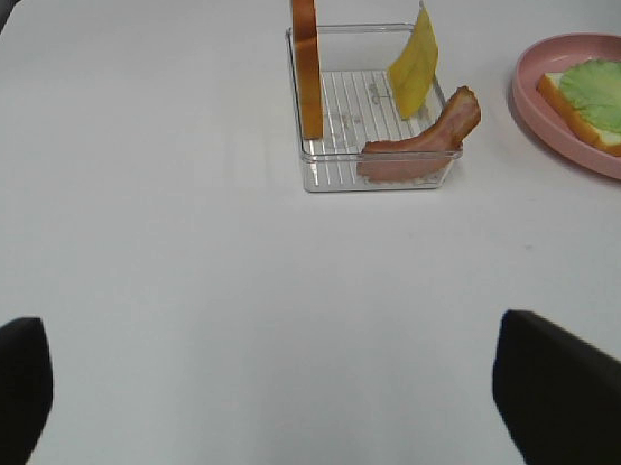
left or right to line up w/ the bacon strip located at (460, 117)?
Right
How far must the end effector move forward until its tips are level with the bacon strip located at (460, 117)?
34.4 cm
